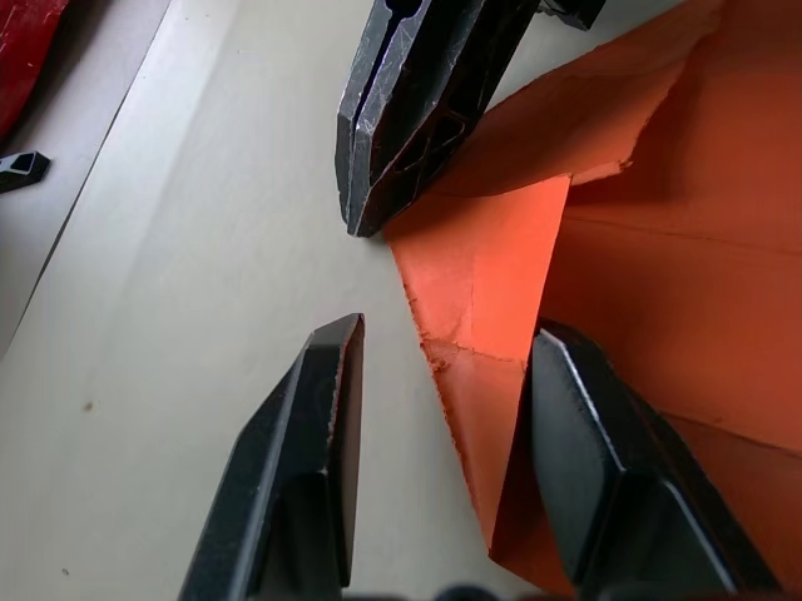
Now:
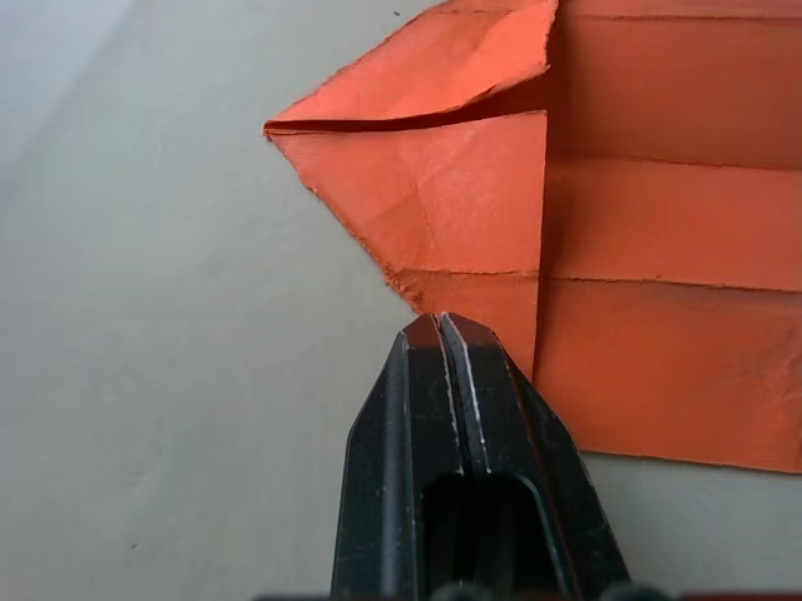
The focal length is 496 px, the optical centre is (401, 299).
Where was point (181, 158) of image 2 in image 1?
[215, 276]
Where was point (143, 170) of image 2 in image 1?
[191, 295]
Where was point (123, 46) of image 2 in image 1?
[168, 202]
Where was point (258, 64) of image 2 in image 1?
[261, 179]
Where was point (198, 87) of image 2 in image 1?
[220, 214]
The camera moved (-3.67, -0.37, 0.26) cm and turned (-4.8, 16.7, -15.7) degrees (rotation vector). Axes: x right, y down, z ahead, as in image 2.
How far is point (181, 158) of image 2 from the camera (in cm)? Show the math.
In image 1: (215, 276)
Lens distortion: small
With the camera's turn undone = (215, 276) rotated by (4.8, -16.7, 15.7) degrees = (45, 145)
Disparity in x = 45 - 181 = -136 px
Pixels from centre = 45 - 401 = -356 px
Depth = (focal length × move right - pixels from centre × move ahead) / disparity = (496 × (-3.67) - (-356) × 0.26) / (-136) = (-1820.32 - (-92.56)) / (-136) = -1727.76 / (-136) = 12.7 cm
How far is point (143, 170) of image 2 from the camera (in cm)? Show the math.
In image 1: (191, 295)
Lens distortion: small
With the camera's turn undone = (191, 295) rotated by (4.8, -16.7, 15.7) degrees = (6, 158)
Disparity in x = 6 - 143 = -137 px
Pixels from centre = 6 - 401 = -395 px
Depth = (focal length × move right - pixels from centre × move ahead) / disparity = (496 × (-3.67) - (-395) × 0.26) / (-137) = (-1820.32 - (-102.7)) / (-137) = -1717.62 / (-137) = 12.5 cm
